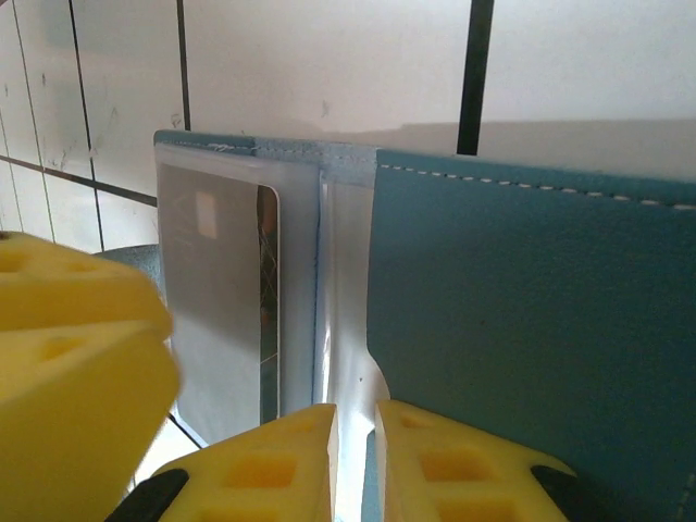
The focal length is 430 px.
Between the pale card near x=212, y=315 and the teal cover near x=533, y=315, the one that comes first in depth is the teal cover.
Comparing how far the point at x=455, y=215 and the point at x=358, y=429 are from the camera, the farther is the point at x=358, y=429.
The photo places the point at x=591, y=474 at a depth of 62 mm.
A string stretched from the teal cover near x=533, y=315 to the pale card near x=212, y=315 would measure 79 mm.
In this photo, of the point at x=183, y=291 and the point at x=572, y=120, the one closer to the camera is the point at x=572, y=120.
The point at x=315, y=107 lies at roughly 97 mm from the camera.
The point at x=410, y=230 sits 75 mm from the camera.
